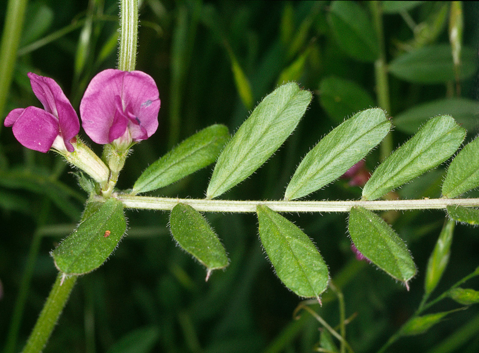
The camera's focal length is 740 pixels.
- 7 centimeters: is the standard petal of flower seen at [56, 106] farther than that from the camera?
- Yes
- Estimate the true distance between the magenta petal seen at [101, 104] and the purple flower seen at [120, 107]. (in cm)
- In the real scene, the magenta petal seen at [101, 104] and the purple flower seen at [120, 107] are separated by 0.3 centimeters, point to point.
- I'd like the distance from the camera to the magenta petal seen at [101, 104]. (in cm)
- The camera sees the magenta petal seen at [101, 104] at a depth of 10.1 centimeters.
